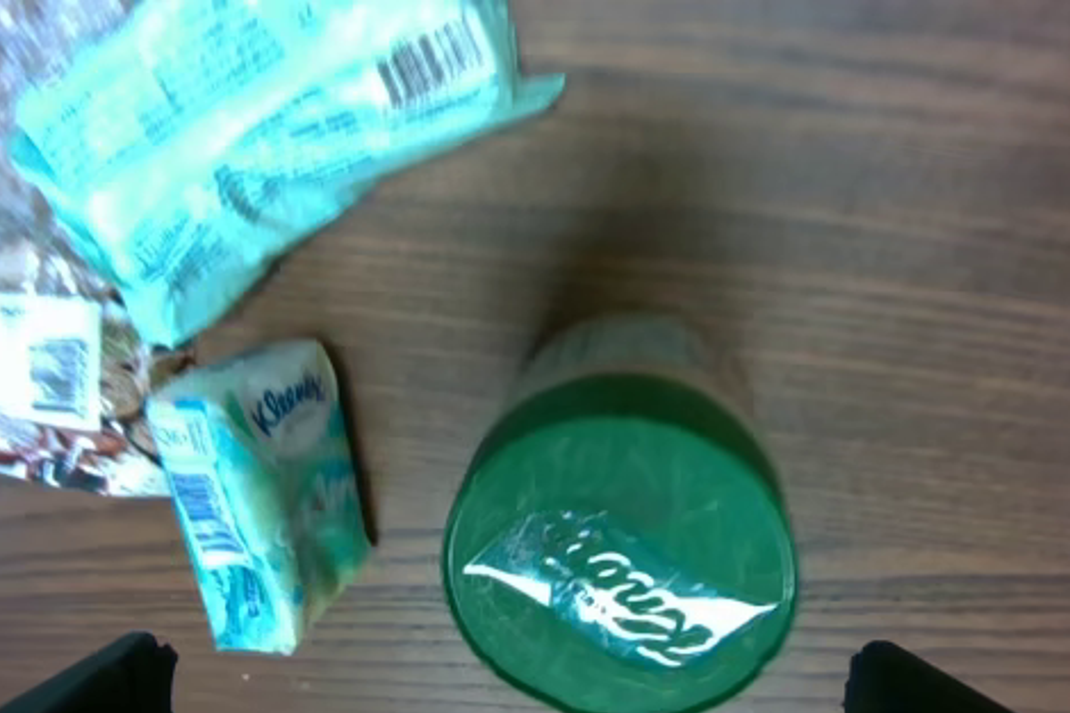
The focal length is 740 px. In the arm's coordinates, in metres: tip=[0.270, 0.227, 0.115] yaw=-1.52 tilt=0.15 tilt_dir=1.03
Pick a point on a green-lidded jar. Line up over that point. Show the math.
Green-lidded jar: pixel (622, 568)
Where the gripper would land: (554, 538)
Error right in the image ≈ 0.012 m
Error up in the image ≈ -0.004 m
Image right, in the arm's axes = (cos(yaw), sin(yaw)) = (cos(-1.52), sin(-1.52)) = (0.051, -0.999)
Image up, in the arm's axes = (-sin(yaw), cos(yaw)) = (0.999, 0.051)
Move = error right × image right + error up × image up = 0.012 × (0.051, -0.999) + (-0.004) × (0.999, 0.051) = (-0.003, -0.012) m
New position = tip + move = (0.270, 0.227) + (-0.003, -0.012) = (0.267, 0.215) m
Distance to move = √((-0.003)² + (-0.012)²) = 0.012 m
Already lined up (within 0.02 m)? 0.012 < 0.02, so yes
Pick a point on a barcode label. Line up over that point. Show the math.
Barcode label: pixel (440, 58)
Where the gripper would land: (554, 538)
Error right in the image ≈ -0.034 m
Error up in the image ≈ 0.083 m
Image right, in the arm's axes = (cos(yaw), sin(yaw)) = (cos(-1.52), sin(-1.52)) = (0.051, -0.999)
Image up, in the arm's axes = (-sin(yaw), cos(yaw)) = (0.999, 0.051)
Move = error right × image right + error up × image up = -0.034 × (0.051, -0.999) + 0.083 × (0.999, 0.051) = (0.081, 0.038) m
New position = tip + move = (0.270, 0.227) + (0.081, 0.038) = (0.351, 0.265) m
Distance to move = √(0.081² + 0.038²) = 0.089 m
Already lined up (within 0.02 m)? 0.089 ≥ 0.02, so no
